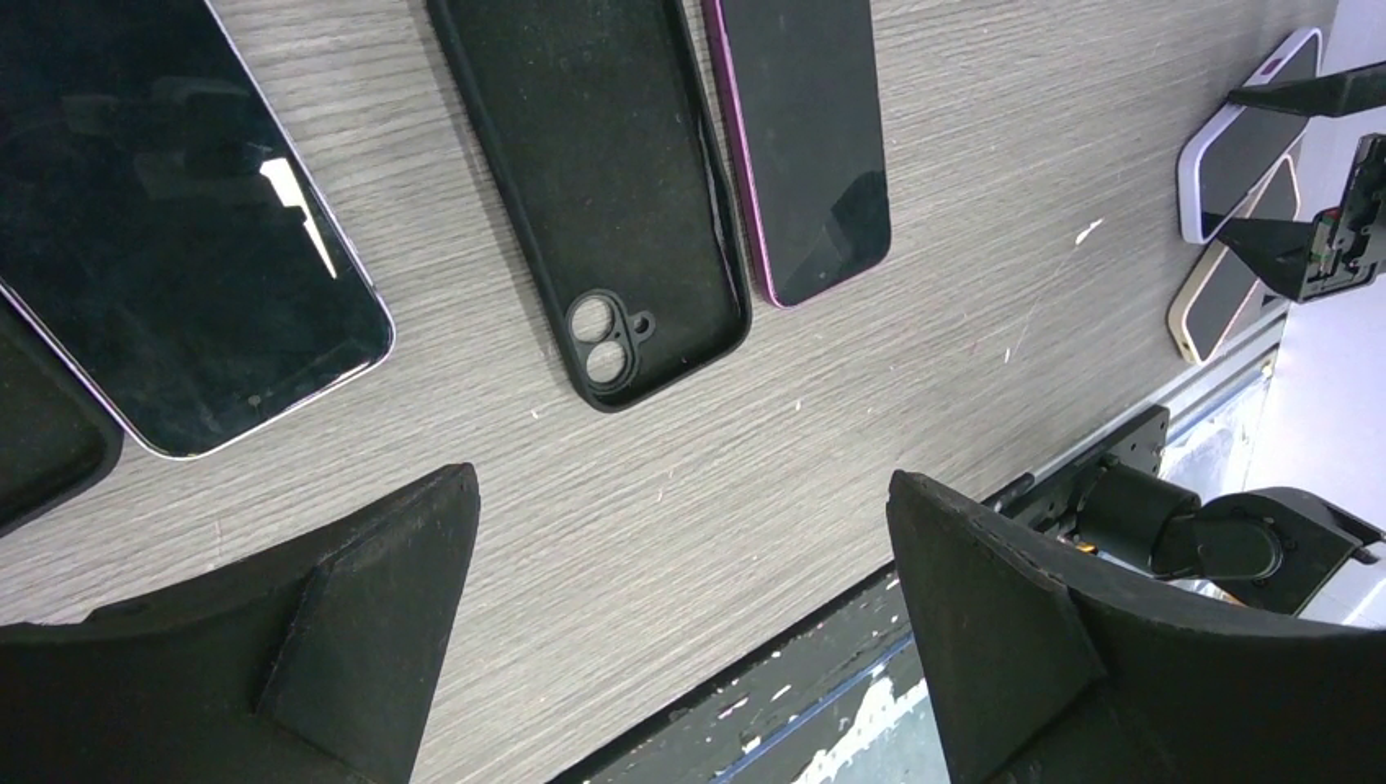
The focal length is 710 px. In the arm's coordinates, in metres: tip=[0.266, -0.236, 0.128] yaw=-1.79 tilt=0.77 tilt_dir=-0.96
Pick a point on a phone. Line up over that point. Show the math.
Phone: pixel (791, 44)
Going straight down, the gripper lands at: (497, 356)
Error right in the picture ≈ 0.113 m
Error up in the picture ≈ 0.103 m
Picture right, in the arm's axes = (cos(yaw), sin(yaw)) = (cos(-1.79), sin(-1.79)) = (-0.217, -0.976)
Picture up, in the arm's axes = (-sin(yaw), cos(yaw)) = (0.976, -0.217)
Move = error right * picture right + error up * picture up = 0.113 * (-0.217, -0.976) + 0.103 * (0.976, -0.217) = (0.076, -0.133) m
Target = tip + move = (0.266, -0.236) + (0.076, -0.133) = (0.342, -0.369) m
Distance to move = sqrt(0.076^2 + (-0.133)^2) = 0.153 m
Already lined up (within 0.02 m)? 0.153 >= 0.02, so no
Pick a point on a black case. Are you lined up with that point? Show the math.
Black case: pixel (574, 72)
Going straight down, the gripper lands at: (497, 356)
Error right in the picture ≈ 0.029 m
Error up in the picture ≈ 0.089 m
Picture right, in the arm's axes = (cos(yaw), sin(yaw)) = (cos(-1.79), sin(-1.79)) = (-0.217, -0.976)
Picture up, in the arm's axes = (-sin(yaw), cos(yaw)) = (0.976, -0.217)
Move = error right * picture right + error up * picture up = 0.029 * (-0.217, -0.976) + 0.089 * (0.976, -0.217) = (0.081, -0.048) m
Target = tip + move = (0.266, -0.236) + (0.081, -0.048) = (0.347, -0.284) m
Distance to move = sqrt(0.081^2 + (-0.048)^2) = 0.094 m
Lined up (within 0.02 m)? 0.094 >= 0.02, so no
